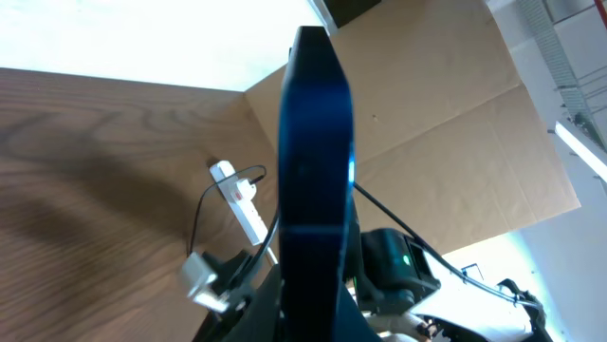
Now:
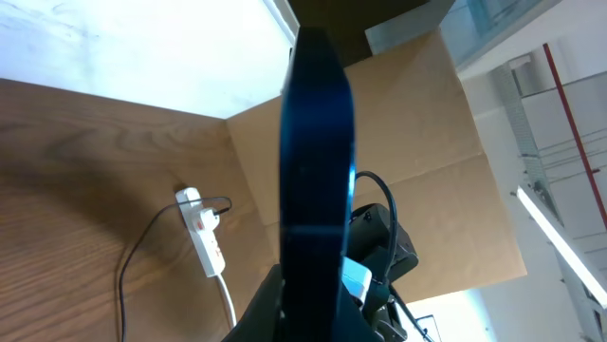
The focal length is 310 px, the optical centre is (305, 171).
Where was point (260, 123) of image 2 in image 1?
[279, 89]
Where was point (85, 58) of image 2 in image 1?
[99, 36]
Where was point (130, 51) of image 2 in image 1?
[141, 22]
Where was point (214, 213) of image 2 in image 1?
[250, 182]
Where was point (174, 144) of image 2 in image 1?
[199, 121]
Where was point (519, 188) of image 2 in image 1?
[557, 124]
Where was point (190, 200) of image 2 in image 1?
[226, 177]
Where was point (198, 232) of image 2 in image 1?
[238, 202]
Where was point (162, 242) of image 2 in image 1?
[205, 216]
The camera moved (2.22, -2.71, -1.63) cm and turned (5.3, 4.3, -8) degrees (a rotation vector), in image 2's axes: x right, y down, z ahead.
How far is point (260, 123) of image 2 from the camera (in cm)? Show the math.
Match in image 1: (279, 89)
Lens distortion: small
Without the rotation = (279, 89) rotated by (-5.3, -4.3, 8) degrees = (266, 114)
Shift in y = 114 − 123 = -9 px, too small to triangulate
Estimated depth ≈ 109.5 cm
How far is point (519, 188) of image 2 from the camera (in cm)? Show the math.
Match in image 1: (557, 124)
Lens distortion: small
Without the rotation = (557, 124) rotated by (-5.3, -4.3, 8) degrees = (521, 186)
Shift in x = 521 − 519 = 2 px, too small to triangulate
Estimated depth ≈ 322.1 cm
